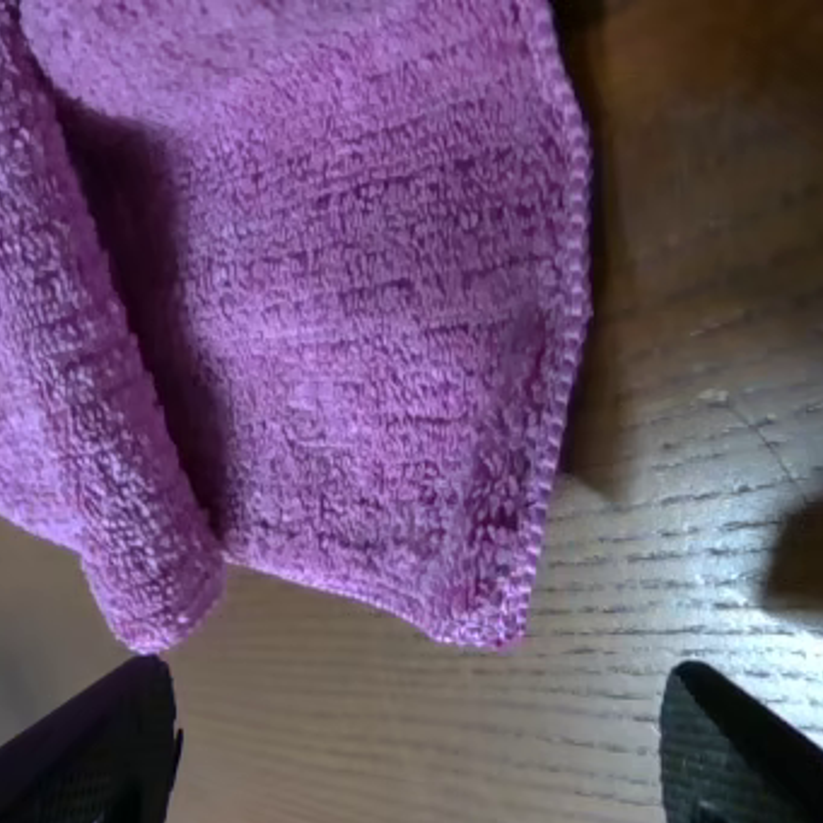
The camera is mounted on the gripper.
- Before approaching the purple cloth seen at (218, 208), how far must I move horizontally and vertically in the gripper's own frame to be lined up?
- 0.035 m left, then 0.049 m up
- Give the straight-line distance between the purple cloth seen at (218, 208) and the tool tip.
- 0.094 m
